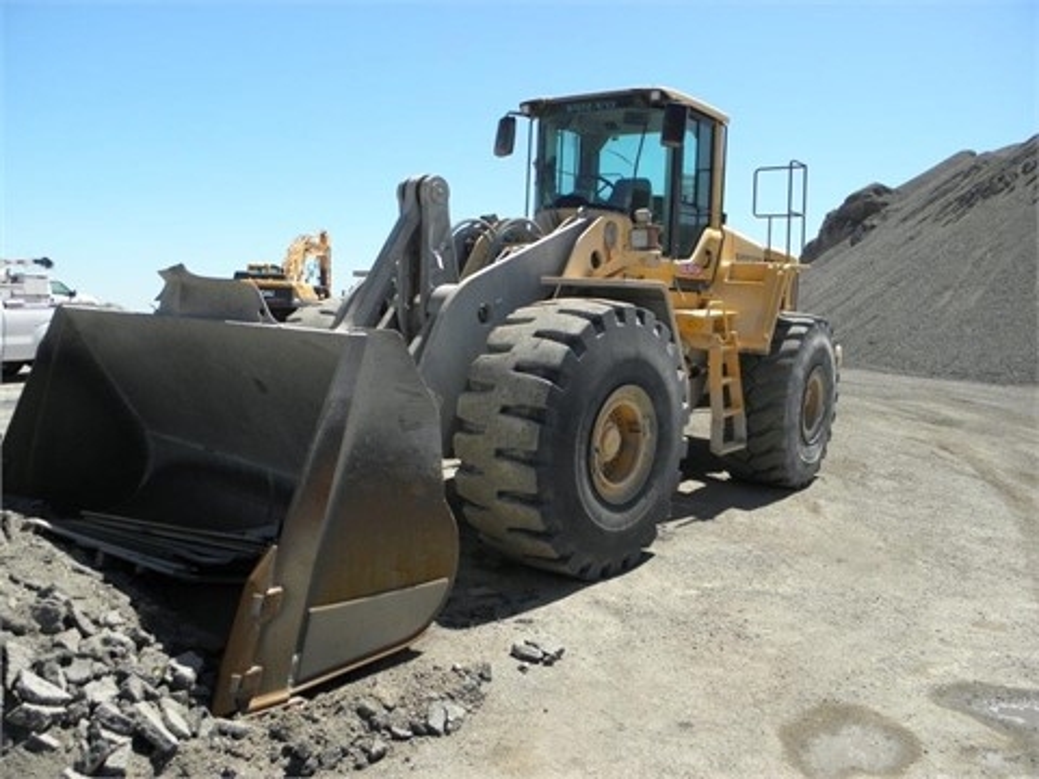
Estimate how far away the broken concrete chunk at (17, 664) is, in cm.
330.1
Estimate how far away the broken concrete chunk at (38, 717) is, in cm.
314.1
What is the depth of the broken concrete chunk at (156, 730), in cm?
327.0
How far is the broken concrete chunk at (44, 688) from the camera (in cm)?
320.9
